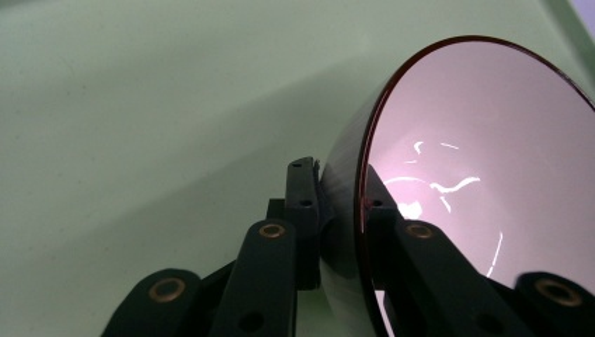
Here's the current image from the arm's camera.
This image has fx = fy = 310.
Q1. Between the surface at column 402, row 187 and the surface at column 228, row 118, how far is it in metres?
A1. about 0.078m

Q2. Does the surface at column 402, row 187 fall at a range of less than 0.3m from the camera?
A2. yep

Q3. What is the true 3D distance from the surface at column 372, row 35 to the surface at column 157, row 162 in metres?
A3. about 0.127m

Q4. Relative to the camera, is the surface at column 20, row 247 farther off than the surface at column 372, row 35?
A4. nope

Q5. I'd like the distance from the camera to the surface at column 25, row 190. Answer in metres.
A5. about 0.096m

